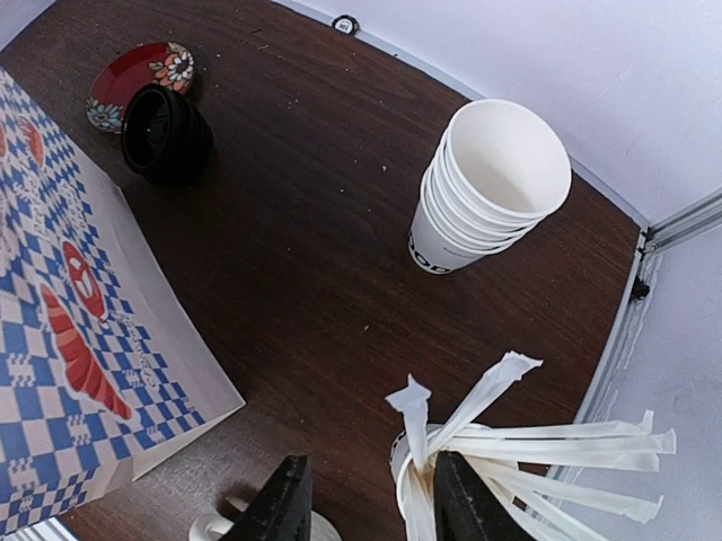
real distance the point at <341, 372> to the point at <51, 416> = 267 mm
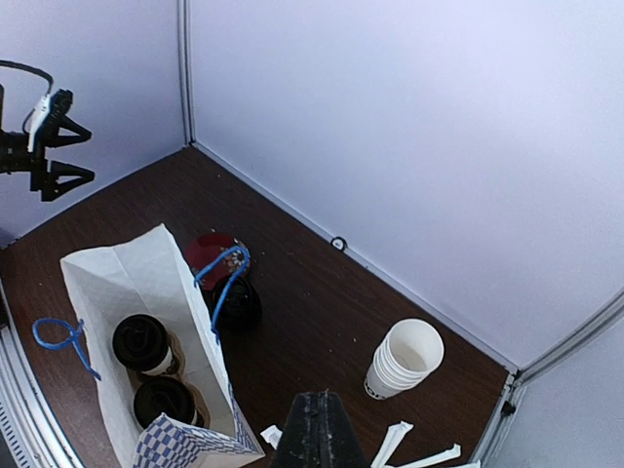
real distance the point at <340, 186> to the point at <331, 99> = 193 mm
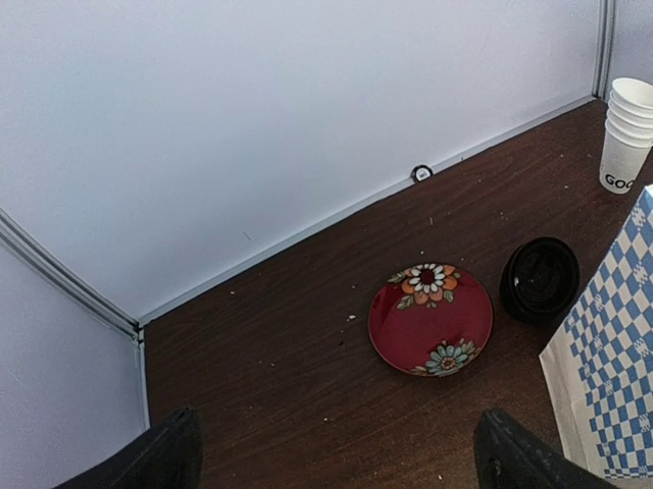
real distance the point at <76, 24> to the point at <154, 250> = 368 mm
